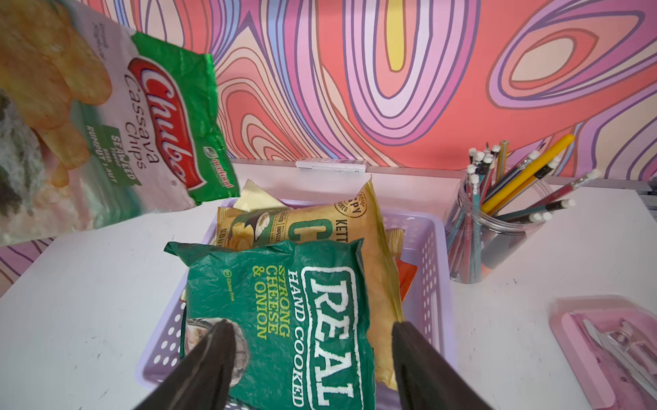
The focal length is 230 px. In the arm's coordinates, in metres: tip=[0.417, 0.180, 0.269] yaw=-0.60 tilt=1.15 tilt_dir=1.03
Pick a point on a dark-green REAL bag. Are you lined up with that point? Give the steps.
Dark-green REAL bag: at (284, 305)
Going straight down, the gripper lands at: (341, 373)
Offset right in the image ≈ -0.051 m
Offset up in the image ≈ 0.050 m
Image right, in the arm's axes = (cos(yaw), sin(yaw)) = (cos(-0.60), sin(-0.60)) = (0.825, -0.565)
Image up, in the arm's axes = (-sin(yaw), cos(yaw)) = (0.565, 0.825)
Move = offset right · image right + offset up · image up = -0.051 · (0.825, -0.565) + 0.050 · (0.565, 0.825) = (-0.014, 0.070) m
New position = tip + move = (0.417, 0.180) + (-0.014, 0.070) = (0.403, 0.250) m
Length of the move = √((-0.014)² + 0.070²) = 0.071 m
Lined up (within 0.02 m)? 0.071 ≥ 0.02, so no
